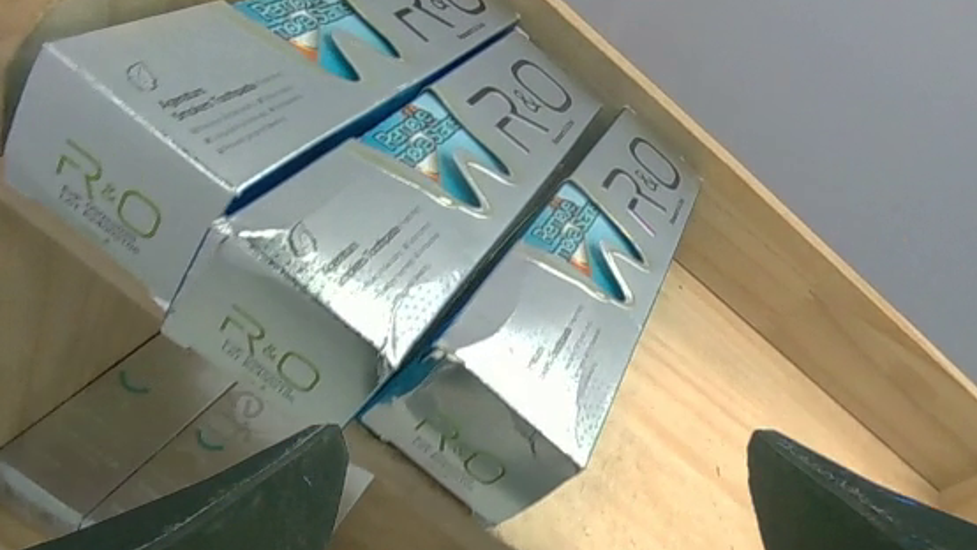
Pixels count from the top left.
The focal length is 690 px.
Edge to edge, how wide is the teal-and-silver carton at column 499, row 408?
Around 4.5 cm.
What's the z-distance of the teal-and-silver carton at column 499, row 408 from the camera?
Around 16.0 cm.
